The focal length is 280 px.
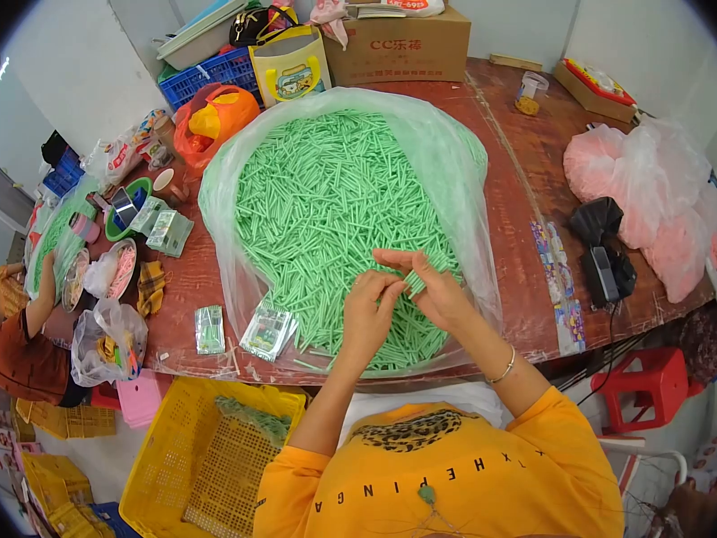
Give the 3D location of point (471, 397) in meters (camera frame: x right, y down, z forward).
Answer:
(0.257, 0.292, 0.541)

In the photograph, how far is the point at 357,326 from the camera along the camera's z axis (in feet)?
1.126

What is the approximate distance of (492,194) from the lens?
60.7cm

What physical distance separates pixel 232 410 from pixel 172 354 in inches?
15.72

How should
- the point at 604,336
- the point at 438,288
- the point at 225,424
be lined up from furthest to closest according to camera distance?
the point at 225,424 > the point at 604,336 > the point at 438,288

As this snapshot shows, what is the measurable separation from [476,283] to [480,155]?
287 mm

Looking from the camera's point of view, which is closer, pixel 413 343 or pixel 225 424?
pixel 413 343

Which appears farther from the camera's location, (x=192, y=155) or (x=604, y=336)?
(x=192, y=155)

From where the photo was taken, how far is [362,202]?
49.2cm

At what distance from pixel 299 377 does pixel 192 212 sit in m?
0.566

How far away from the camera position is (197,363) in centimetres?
50.2

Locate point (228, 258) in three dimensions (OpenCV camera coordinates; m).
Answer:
(-0.237, -0.021, 0.464)

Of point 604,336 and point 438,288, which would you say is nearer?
point 438,288

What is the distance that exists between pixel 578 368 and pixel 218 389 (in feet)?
5.172

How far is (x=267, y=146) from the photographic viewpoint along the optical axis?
0.529 meters

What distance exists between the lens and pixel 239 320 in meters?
0.510

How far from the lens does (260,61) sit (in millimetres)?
537

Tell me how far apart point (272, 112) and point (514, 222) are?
0.590 meters

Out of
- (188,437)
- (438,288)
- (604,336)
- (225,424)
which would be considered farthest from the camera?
(225,424)

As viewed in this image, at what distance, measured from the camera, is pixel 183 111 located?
591mm

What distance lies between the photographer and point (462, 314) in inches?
13.63

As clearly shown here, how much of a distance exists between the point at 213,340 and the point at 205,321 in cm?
4.6

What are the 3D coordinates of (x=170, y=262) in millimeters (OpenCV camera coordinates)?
(-509, -22, 624)
